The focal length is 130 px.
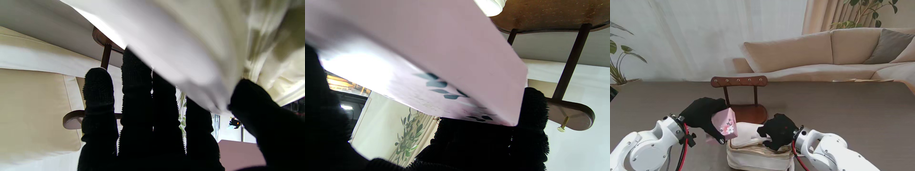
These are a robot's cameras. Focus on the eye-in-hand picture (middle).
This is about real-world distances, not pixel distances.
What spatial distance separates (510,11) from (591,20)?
5.21 inches

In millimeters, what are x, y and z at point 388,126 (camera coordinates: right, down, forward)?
(-438, 240, 870)

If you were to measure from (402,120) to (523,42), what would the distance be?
0.792 meters

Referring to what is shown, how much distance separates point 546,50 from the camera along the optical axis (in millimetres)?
376

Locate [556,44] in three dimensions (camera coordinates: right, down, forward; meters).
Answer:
(0.262, -0.117, 0.328)

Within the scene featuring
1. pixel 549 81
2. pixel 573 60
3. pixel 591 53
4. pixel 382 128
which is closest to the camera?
pixel 573 60

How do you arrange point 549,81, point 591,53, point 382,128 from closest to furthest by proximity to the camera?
point 591,53 < point 549,81 < point 382,128

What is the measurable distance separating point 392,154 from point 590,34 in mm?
989

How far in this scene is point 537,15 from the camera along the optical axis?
24.9 centimetres

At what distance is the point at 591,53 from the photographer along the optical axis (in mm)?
310

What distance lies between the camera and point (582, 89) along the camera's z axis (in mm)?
360

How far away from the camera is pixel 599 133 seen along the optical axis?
31.8cm

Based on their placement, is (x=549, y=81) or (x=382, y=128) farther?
(x=382, y=128)

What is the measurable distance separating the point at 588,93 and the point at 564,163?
7.89 inches

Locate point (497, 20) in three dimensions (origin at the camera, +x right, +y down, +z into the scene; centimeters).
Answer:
(10.5, -17.1, 31.2)

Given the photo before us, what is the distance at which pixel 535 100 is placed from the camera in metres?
0.096

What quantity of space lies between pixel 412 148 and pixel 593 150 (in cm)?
72.9

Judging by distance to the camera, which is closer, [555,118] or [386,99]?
[555,118]

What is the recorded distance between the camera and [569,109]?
0.636 ft

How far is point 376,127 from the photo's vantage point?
0.894 m

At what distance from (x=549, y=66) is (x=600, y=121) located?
19.8 cm

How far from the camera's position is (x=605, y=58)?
0.307 m

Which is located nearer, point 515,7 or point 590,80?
point 515,7
